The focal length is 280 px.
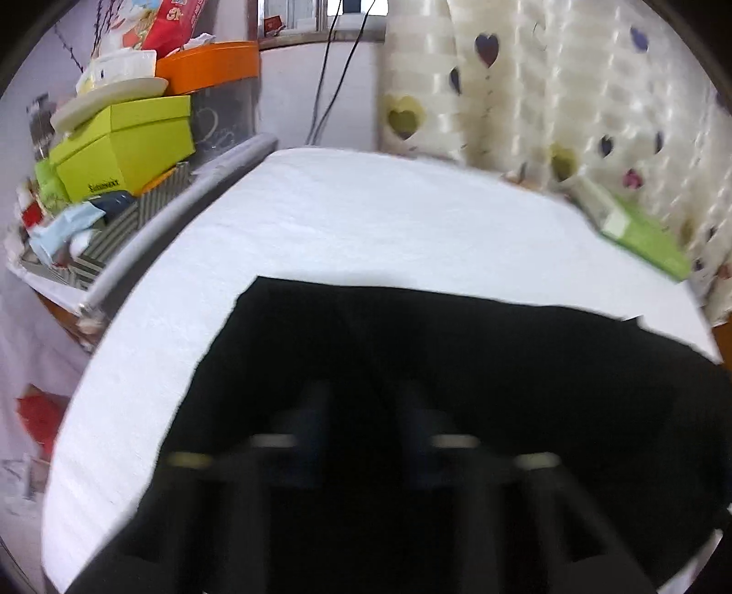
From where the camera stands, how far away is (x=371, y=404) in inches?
4.68

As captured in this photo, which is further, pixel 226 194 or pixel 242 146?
pixel 242 146

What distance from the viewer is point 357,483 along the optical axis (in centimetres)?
9.5

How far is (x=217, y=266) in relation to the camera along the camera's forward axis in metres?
0.184

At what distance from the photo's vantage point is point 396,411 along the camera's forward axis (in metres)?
0.117

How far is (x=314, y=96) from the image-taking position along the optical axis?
40.7 cm

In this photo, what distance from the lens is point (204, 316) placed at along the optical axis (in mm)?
155

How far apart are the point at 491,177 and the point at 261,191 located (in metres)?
0.301

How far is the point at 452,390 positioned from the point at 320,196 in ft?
0.698

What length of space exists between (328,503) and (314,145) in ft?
1.905

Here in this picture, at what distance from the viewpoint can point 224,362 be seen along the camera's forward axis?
131 millimetres

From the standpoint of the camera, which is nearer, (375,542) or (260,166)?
(375,542)

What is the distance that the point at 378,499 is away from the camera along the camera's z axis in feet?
0.298

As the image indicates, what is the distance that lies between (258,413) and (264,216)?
175mm

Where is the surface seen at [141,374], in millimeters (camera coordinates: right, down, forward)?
(-129, 35, 125)

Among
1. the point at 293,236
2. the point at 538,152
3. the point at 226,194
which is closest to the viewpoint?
the point at 293,236

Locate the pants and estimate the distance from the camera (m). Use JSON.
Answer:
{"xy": [457, 365], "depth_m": 0.132}

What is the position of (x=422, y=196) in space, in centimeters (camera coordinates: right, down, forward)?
(6.3, -12.0, 26.4)
